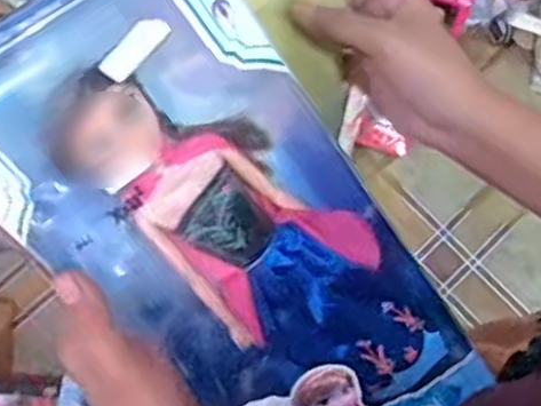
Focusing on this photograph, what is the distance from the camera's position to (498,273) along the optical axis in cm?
133.4

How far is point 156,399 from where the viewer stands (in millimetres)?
367

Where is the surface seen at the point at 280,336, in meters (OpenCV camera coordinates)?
(0.008, 0.067, 0.408)

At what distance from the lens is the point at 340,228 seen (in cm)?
41.2

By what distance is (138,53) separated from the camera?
1.021ft

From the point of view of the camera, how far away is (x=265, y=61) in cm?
32.4

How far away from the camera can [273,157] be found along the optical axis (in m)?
0.401

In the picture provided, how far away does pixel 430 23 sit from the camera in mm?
420

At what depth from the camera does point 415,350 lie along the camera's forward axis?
432 millimetres

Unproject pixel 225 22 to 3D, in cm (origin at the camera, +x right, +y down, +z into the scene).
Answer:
(-1.6, -7.2, 31.1)

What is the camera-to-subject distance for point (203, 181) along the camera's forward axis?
376mm

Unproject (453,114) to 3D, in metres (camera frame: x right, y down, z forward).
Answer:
(0.102, -0.049, 0.417)
